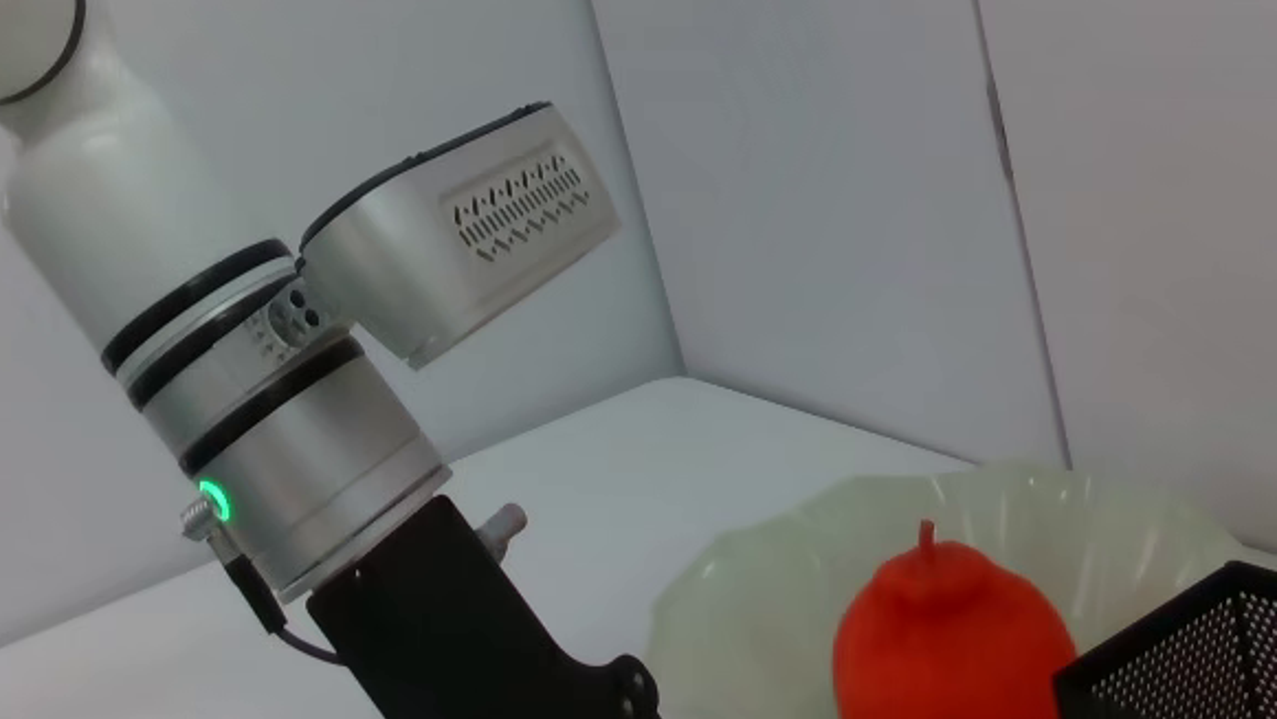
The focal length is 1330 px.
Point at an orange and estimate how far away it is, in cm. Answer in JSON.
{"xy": [948, 649], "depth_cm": 46.3}
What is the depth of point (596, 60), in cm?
96.4
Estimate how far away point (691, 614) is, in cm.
54.2
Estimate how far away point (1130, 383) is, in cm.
60.3
